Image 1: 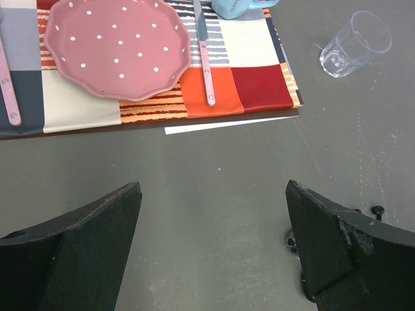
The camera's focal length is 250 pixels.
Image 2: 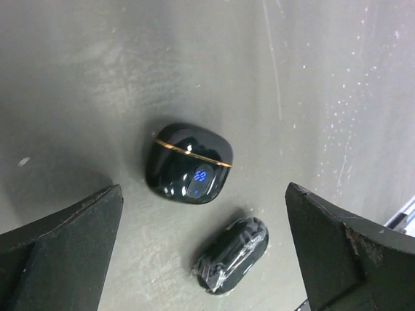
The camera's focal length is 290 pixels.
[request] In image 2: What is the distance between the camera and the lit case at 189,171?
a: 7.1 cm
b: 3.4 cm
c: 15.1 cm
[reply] c: 15.1 cm
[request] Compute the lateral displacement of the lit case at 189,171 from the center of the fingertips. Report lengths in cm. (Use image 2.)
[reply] Left: 0.7 cm
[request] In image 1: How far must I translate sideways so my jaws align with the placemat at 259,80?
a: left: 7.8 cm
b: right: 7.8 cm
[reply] b: right: 7.8 cm
